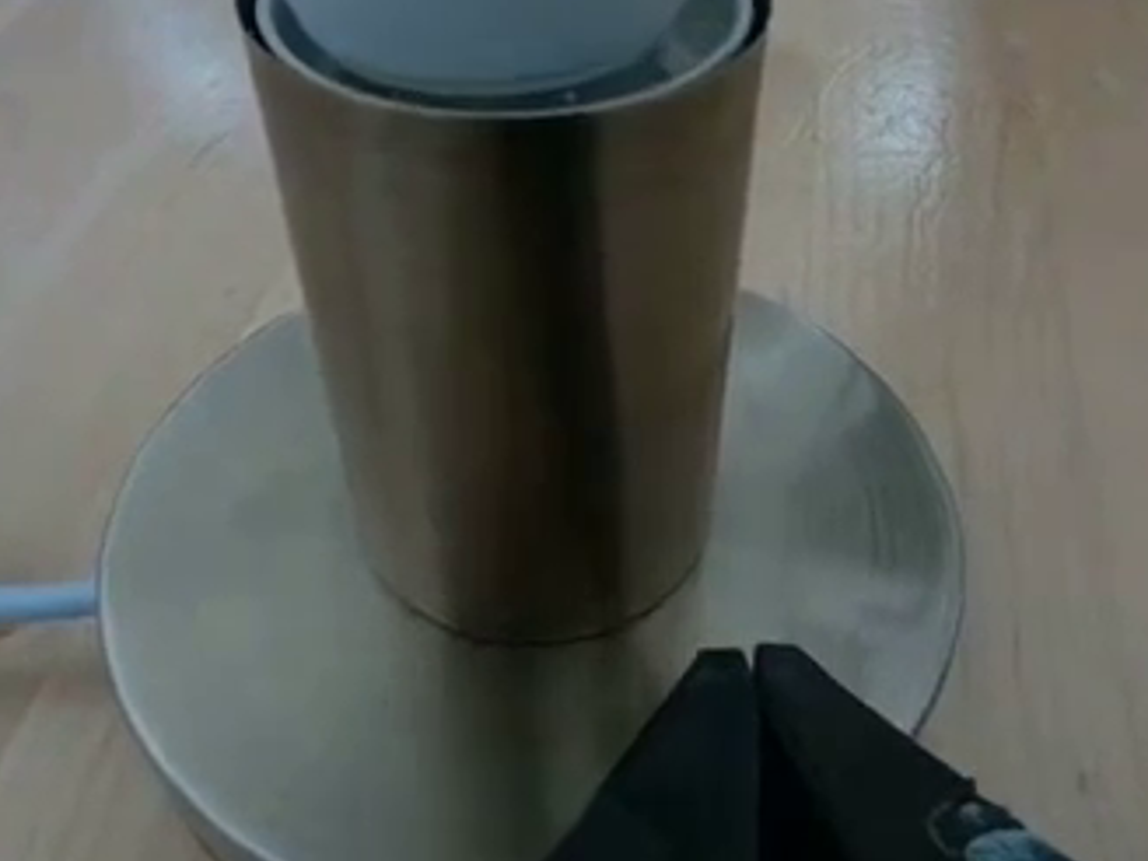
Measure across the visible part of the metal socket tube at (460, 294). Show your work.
Real size ≈ 3.9 cm
Endpoints: (307, 302), (737, 280)
Apparent size = √((737 - 307)² + (302 - 280)²) = 431 px
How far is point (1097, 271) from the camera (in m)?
0.194
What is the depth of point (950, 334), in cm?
18.1
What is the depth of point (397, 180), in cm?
8.3
